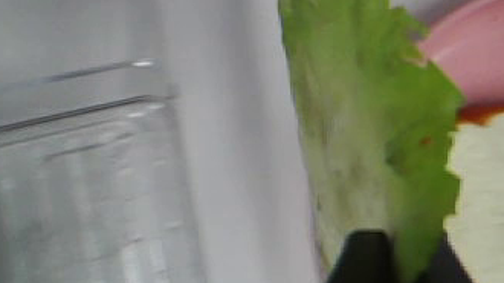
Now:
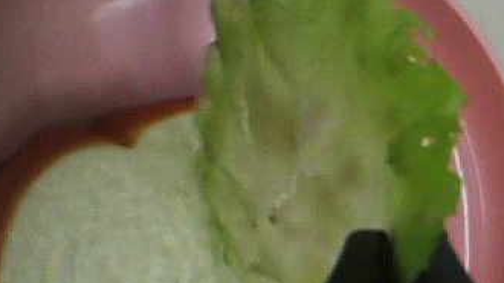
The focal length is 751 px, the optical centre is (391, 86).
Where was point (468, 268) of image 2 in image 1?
out of view
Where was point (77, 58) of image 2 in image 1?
[456, 66]
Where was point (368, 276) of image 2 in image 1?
on the gripper
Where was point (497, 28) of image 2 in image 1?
out of view
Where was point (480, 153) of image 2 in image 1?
out of view
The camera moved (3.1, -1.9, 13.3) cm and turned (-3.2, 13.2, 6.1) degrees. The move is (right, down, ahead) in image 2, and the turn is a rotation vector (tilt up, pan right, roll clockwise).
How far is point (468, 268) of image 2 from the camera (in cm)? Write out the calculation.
Match in image 1: out of view, so can't triangulate
Estimated depth ≈ 27.3 cm
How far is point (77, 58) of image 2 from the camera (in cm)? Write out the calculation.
Match in image 1: (456, 66)
Lens distortion: small
Corrected for the turn = (456, 66) rotated by (3.2, -13.2, -6.1) degrees = (277, 26)
Shift in x = 277 - 77 = 200 px
Pixels from centre = 277 - 391 = -114 px
Depth = (focal length * move right - pixels from centre * move ahead) / shift = (751 * 3.1 - (-114) * 13.3) / 200 = (2328.1 - (-1516.2)) / 200 = 3844.3 / 200 = 19.2 cm
